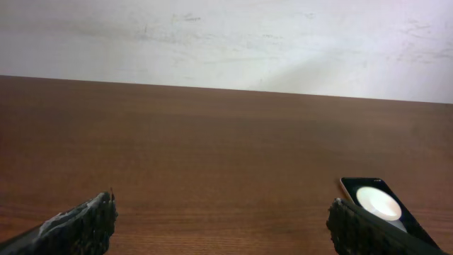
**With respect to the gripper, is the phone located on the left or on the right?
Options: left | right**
right

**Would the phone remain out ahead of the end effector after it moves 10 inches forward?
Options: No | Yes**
No

